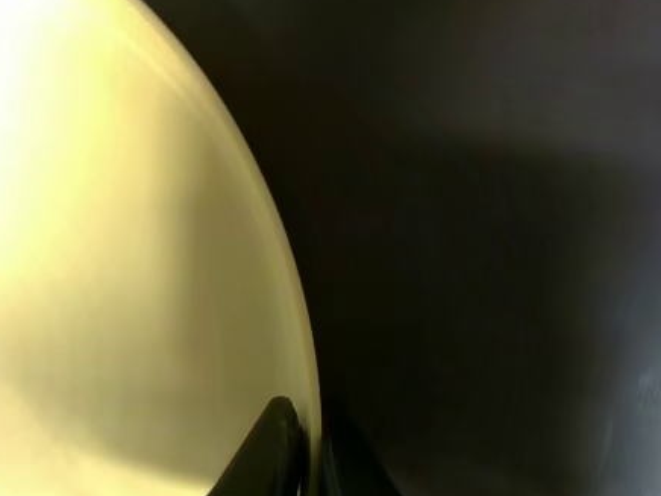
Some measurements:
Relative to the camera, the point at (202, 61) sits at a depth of 0.10m.
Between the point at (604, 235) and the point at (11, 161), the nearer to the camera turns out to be the point at (604, 235).
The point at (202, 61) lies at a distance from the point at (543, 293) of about 0.08m.
